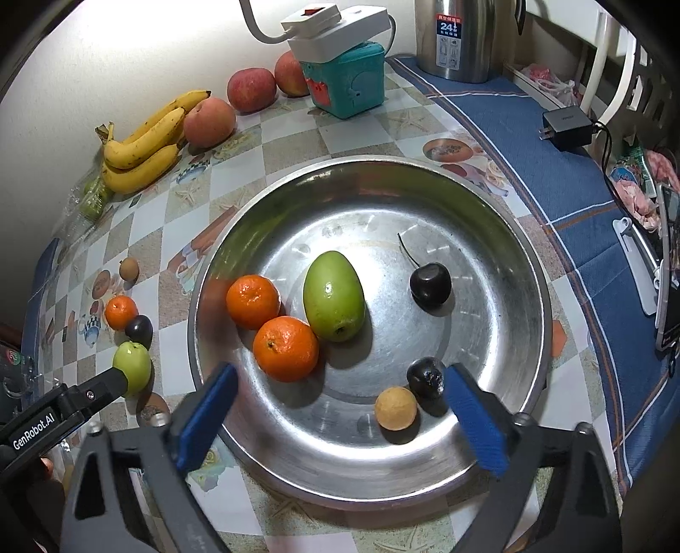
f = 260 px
1. 0.024 metres wide hole, the green fruit near (331, 290) pass or not
nope
